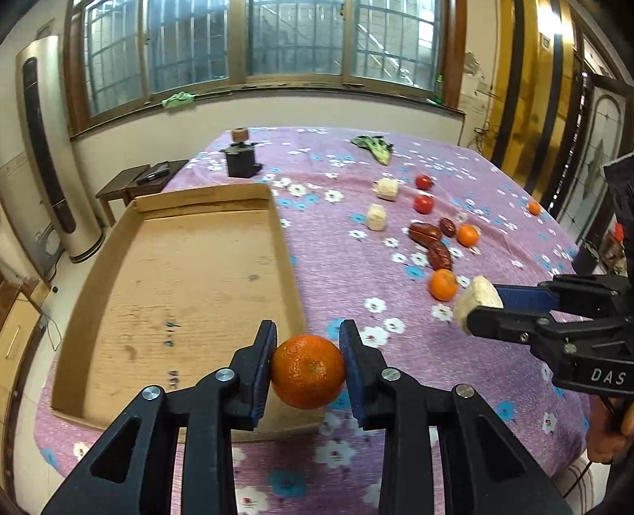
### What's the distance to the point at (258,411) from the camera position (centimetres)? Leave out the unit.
7.0

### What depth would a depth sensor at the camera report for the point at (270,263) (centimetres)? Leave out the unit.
26.6

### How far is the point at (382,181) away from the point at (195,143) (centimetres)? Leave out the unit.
135.9

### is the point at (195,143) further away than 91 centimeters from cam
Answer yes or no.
yes

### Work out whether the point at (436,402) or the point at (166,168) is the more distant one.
point at (166,168)

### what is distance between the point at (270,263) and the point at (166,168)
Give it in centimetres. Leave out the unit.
128.1

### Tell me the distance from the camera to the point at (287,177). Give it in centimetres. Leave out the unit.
42.6

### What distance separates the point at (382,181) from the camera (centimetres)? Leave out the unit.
37.7

